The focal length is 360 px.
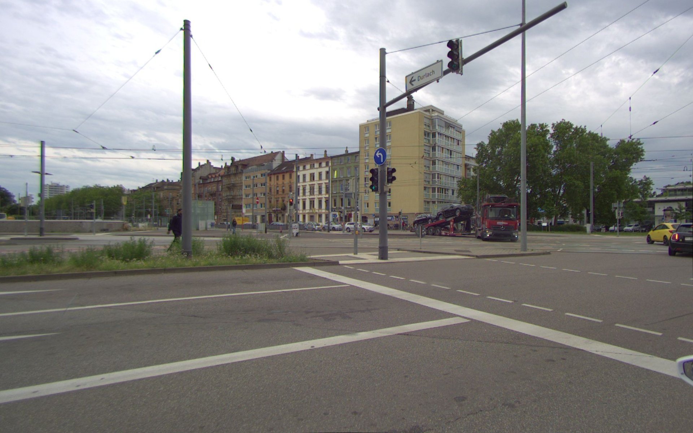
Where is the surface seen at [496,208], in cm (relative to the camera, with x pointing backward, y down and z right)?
(-2934, -86, 1220)

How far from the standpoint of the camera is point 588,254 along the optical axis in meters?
14.7

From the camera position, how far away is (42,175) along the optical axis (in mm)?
27753

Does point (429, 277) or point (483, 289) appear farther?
point (429, 277)

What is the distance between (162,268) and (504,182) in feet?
241

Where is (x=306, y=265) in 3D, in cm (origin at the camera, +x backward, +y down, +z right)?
(-1016, 128, -121)

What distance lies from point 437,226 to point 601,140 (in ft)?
173

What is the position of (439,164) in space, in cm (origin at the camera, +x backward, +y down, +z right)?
(-7366, -1088, 1870)

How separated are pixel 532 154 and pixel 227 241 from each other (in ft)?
194

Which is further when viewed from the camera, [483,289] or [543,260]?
[543,260]

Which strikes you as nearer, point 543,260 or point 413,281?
point 413,281

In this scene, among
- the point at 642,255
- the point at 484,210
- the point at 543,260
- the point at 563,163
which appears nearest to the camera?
the point at 543,260

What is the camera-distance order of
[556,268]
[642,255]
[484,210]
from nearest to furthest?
[556,268], [642,255], [484,210]

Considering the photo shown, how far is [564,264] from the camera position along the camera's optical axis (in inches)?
457

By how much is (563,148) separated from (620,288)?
64.0 meters

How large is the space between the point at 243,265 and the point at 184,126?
15.2 ft

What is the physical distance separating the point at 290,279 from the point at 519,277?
565 centimetres

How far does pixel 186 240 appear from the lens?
35.5 feet

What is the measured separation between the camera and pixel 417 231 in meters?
17.1

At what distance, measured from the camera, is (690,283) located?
28.0ft

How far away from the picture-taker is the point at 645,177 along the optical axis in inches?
2607

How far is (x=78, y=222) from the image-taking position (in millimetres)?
40058

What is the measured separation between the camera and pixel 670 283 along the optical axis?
8606mm
